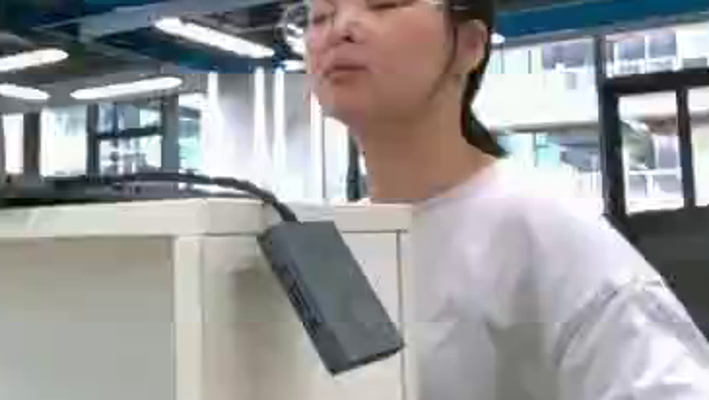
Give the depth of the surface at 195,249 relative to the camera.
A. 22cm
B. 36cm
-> B.
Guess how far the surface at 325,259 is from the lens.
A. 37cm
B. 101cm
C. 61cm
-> A.
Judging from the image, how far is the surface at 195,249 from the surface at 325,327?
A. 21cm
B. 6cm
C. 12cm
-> B.
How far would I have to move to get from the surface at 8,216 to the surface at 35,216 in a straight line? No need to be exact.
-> 2cm
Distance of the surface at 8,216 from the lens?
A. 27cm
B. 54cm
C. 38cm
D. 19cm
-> C.
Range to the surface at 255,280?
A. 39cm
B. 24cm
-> A.
